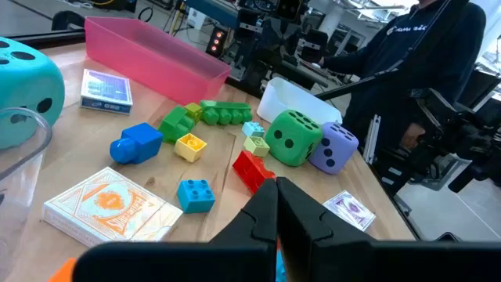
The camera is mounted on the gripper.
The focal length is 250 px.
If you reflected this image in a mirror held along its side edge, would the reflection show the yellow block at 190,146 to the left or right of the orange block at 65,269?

left

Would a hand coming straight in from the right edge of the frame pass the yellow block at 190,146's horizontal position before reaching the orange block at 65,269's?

yes

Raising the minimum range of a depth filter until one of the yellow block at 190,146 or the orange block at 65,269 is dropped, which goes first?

the orange block

